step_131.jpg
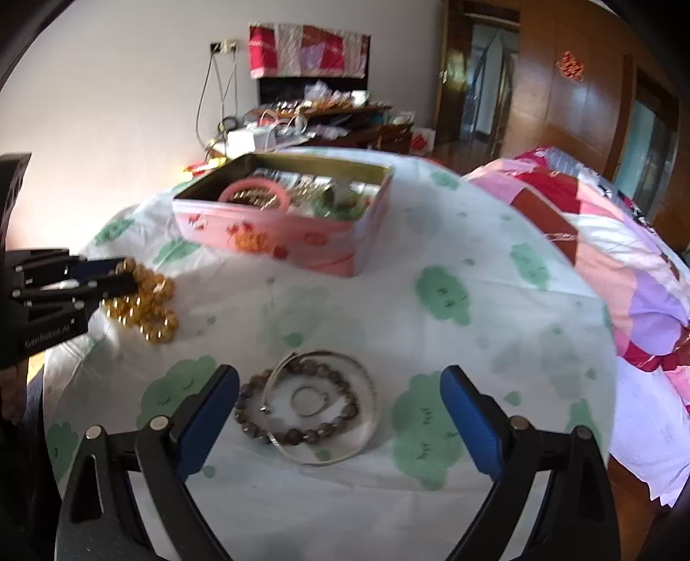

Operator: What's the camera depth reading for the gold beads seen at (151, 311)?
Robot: 16 cm.
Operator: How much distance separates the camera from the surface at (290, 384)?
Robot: 15 cm.
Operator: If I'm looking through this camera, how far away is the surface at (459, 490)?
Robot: 10 cm.
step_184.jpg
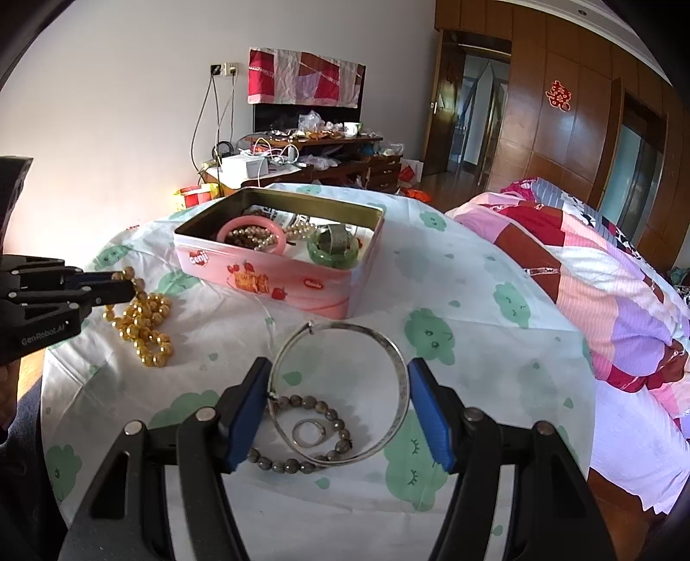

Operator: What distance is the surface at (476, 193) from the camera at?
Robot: 295 cm.
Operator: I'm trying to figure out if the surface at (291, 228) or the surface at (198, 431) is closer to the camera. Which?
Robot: The surface at (198, 431).
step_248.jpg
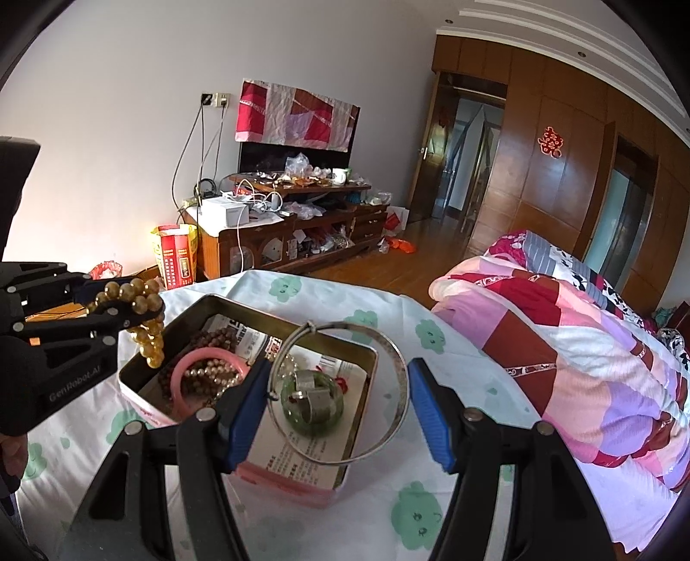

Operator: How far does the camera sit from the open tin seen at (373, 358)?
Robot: 24 cm.
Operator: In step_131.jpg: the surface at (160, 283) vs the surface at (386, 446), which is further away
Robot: The surface at (160, 283).
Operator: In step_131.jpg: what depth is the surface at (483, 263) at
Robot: 22 cm.
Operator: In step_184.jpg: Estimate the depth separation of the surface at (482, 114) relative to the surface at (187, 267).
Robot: 299 cm.
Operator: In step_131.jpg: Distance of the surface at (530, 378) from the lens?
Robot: 14 cm.
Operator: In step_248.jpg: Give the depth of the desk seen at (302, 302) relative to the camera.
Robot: 35 cm.
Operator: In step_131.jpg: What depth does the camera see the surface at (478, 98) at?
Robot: 295 cm.
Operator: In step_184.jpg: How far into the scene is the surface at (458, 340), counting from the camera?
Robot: 21 cm.
